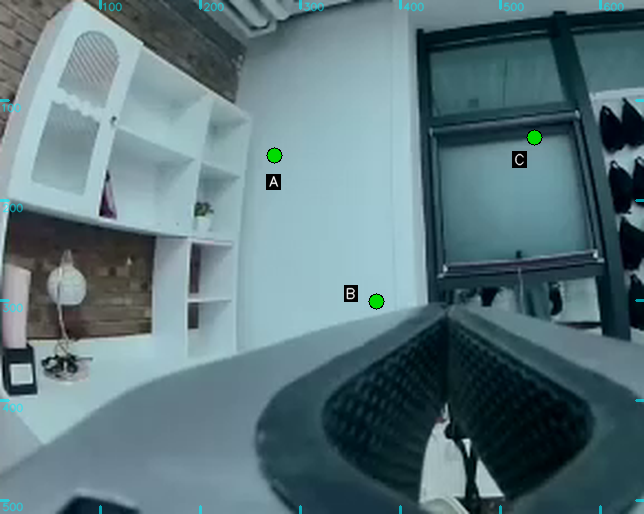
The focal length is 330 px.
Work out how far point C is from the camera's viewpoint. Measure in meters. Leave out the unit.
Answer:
1.54
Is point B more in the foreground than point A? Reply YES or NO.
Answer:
YES
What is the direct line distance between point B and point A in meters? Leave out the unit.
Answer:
1.01
